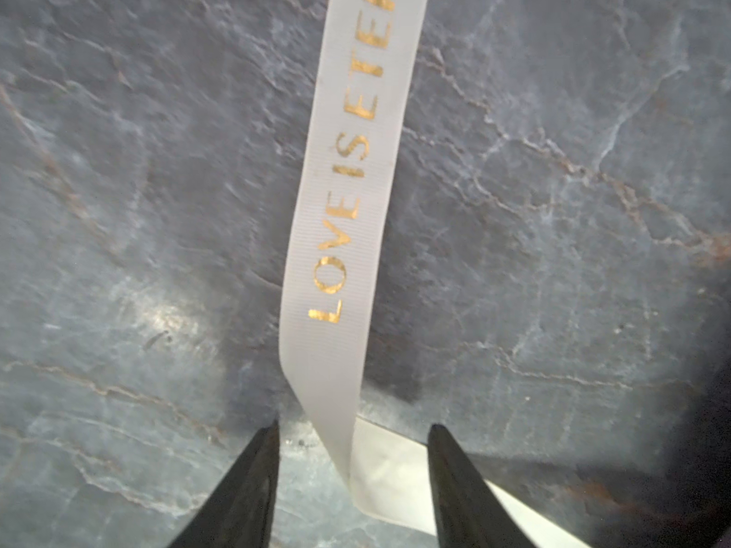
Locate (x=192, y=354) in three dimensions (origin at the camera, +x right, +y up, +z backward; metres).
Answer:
(-0.053, -0.023, -0.092)

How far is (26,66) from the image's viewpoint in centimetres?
7.0

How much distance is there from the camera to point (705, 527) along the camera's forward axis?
0.151 metres

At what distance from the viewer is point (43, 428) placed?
0.088m

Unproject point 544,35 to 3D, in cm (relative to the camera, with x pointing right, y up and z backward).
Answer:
(5.1, 6.4, -9.2)

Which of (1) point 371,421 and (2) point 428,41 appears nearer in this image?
(2) point 428,41

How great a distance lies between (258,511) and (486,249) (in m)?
0.095

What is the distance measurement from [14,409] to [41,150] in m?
0.071

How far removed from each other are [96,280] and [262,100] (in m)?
0.066

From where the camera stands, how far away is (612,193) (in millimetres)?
107

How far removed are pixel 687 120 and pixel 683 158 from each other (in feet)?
0.037

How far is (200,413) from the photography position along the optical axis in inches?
3.79

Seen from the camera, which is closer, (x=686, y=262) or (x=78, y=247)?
(x=78, y=247)

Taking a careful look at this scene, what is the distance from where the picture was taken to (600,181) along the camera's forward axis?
0.346 ft

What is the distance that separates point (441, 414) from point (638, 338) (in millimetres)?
78

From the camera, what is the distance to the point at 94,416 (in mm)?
90

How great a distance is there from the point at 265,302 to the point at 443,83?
0.079 metres

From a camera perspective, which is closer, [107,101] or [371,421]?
[107,101]

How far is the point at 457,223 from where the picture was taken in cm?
9.9

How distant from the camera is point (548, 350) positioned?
115 millimetres

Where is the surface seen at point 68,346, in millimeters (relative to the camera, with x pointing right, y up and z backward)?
(-86, -20, -85)
